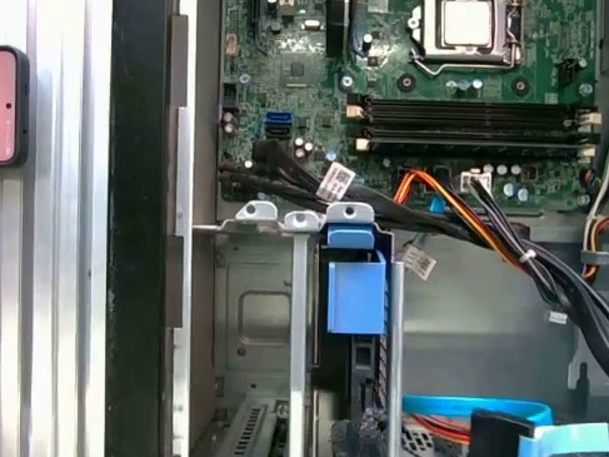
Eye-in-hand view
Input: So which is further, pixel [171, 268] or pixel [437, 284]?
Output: pixel [437, 284]
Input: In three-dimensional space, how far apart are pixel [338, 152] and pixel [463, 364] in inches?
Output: roughly 6.6 inches
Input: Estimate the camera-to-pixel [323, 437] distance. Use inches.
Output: roughly 7.2 inches
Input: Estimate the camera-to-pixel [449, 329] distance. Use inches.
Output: roughly 13.2 inches
